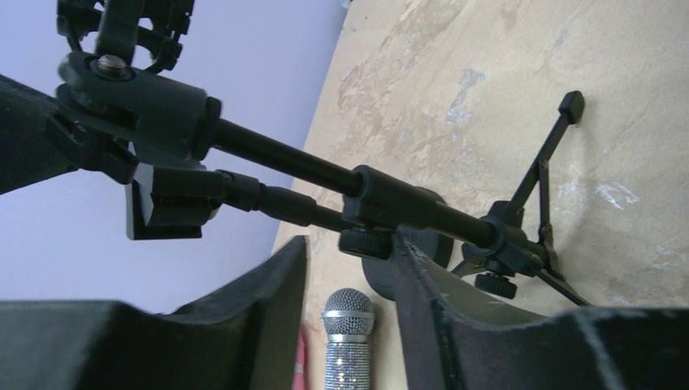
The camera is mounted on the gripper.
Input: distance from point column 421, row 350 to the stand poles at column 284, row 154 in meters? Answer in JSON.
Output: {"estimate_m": 0.077}
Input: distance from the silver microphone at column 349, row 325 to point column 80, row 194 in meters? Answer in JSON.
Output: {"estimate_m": 0.468}
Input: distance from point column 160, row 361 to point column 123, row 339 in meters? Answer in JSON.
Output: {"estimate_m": 0.008}
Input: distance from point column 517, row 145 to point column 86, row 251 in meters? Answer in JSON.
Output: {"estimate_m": 0.602}
